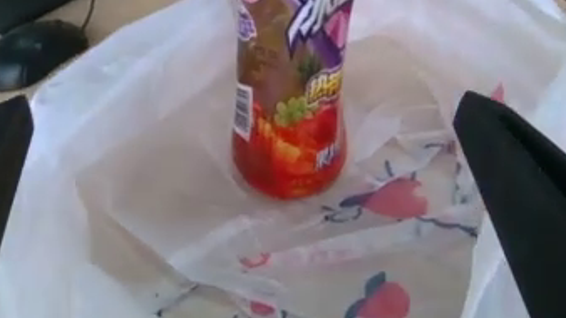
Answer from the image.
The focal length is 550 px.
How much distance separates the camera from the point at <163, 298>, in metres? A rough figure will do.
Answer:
About 0.23 metres from the camera.
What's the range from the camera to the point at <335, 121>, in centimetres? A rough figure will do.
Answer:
It's roughly 27 centimetres from the lens.
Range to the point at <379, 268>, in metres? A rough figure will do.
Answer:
The depth is 0.25 metres.
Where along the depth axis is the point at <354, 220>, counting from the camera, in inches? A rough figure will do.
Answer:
The depth is 11 inches.
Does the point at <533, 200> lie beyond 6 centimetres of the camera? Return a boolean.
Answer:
True
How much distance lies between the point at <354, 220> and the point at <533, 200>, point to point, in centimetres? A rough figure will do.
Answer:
About 17 centimetres, straight-line.
